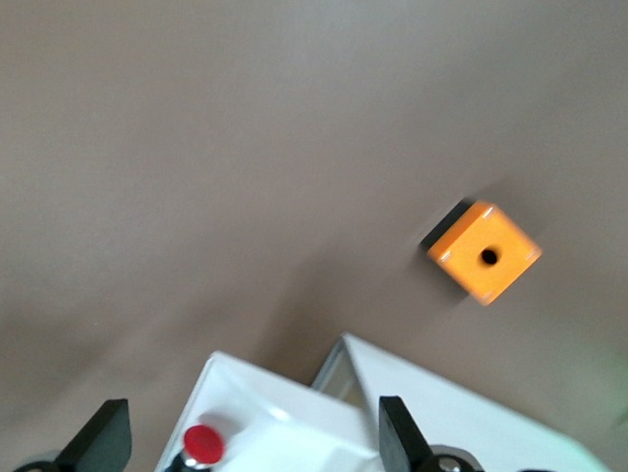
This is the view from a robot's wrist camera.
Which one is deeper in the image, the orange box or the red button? The orange box
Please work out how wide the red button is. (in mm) 34 mm
